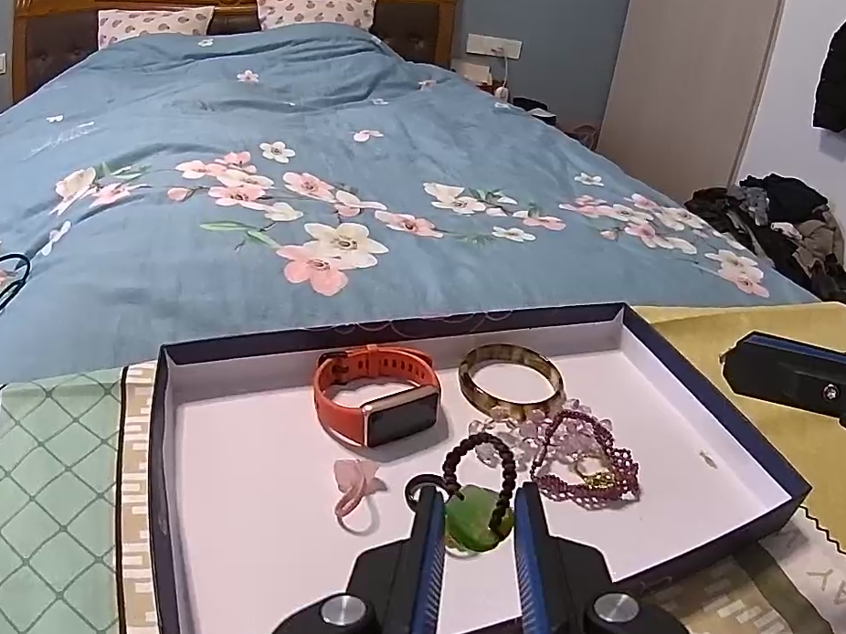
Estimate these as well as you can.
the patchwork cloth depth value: 6.7 inches
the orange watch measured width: 2.5 inches
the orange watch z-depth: 10.3 inches
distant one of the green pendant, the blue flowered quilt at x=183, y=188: the blue flowered quilt
